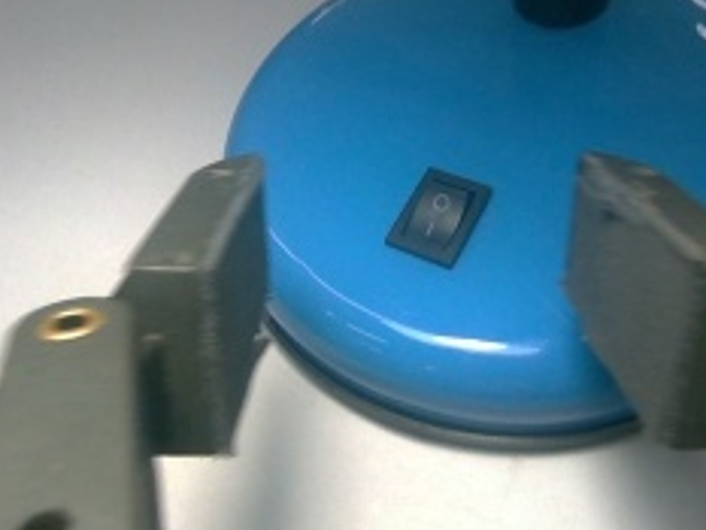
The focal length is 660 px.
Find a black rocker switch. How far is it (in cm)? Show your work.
Location: (431, 228)
Endpoints: (409, 200), (471, 232)
Span in pixels = √((471 - 409)² + (232 - 200)²) = 70 px
Real span ≈ 1.5 cm
Depth = focal length · real span / span in pixels = 660 · 1.5 / 70 = 14.1 cm
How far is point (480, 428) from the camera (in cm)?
13.4
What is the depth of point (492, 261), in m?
0.133
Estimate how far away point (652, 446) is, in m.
0.132
